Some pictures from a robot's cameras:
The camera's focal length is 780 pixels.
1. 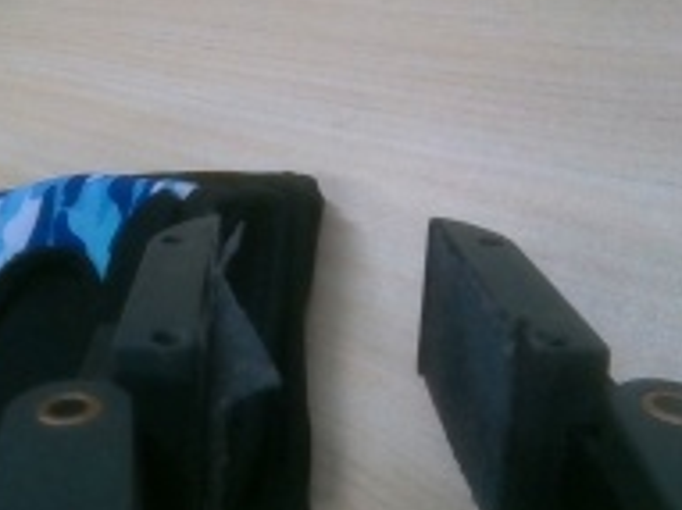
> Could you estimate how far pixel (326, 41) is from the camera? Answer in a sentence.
Pixel (326, 41) is at a depth of 18 cm.
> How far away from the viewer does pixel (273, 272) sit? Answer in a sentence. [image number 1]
Looking through the camera, pixel (273, 272) is about 13 cm away.
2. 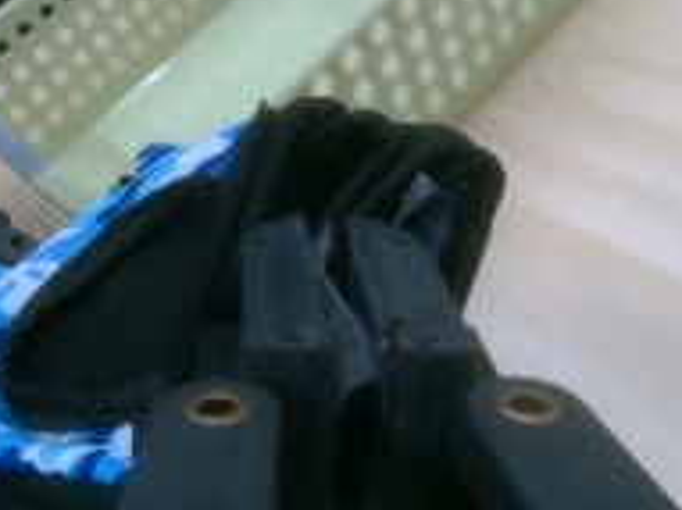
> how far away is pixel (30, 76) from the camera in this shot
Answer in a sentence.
From where the picture was taken, pixel (30, 76) is about 39 cm away.
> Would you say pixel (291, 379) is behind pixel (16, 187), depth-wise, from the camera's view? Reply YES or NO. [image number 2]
NO
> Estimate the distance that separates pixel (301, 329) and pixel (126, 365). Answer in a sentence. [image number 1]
The actual distance between pixel (301, 329) and pixel (126, 365) is close to 7 cm.
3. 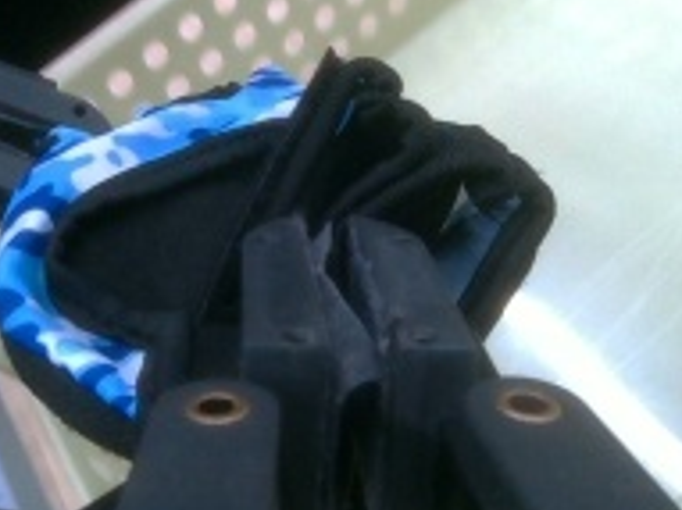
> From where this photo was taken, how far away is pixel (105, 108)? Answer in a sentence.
From where the picture was taken, pixel (105, 108) is about 25 cm away.
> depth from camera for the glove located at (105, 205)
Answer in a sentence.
Relative to the camera, the glove located at (105, 205) sits at a depth of 13 cm.
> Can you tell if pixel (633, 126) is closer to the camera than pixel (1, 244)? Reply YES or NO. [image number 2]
NO
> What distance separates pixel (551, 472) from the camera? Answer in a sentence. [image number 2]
The estimated depth of pixel (551, 472) from the camera is 6 cm.
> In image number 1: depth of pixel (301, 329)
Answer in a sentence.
Pixel (301, 329) lies at roughly 14 cm from the camera.
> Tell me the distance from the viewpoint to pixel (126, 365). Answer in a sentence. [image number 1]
The range from the camera to pixel (126, 365) is 7 cm.
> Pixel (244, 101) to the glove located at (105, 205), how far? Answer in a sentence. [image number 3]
From pixel (244, 101) to the glove located at (105, 205) it is 4 cm.
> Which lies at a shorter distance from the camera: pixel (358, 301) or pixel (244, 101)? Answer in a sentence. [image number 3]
Looking at pixel (358, 301) and pixel (244, 101), what sits nearer the lens is pixel (358, 301).
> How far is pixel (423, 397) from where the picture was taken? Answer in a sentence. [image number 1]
The distance between the lens and pixel (423, 397) is 14 cm.
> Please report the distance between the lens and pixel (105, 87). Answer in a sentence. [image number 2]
Pixel (105, 87) sits 42 cm from the camera.
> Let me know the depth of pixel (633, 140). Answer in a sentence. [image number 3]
The estimated depth of pixel (633, 140) from the camera is 26 cm.
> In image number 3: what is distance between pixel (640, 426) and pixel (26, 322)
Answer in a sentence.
distance from pixel (640, 426) to pixel (26, 322) is roughly 16 cm
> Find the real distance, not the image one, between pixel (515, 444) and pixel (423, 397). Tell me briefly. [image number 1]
Straight-line distance, pixel (515, 444) to pixel (423, 397): 6 cm.
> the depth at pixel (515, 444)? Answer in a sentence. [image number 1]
Measured from the camera, pixel (515, 444) is 8 cm away.
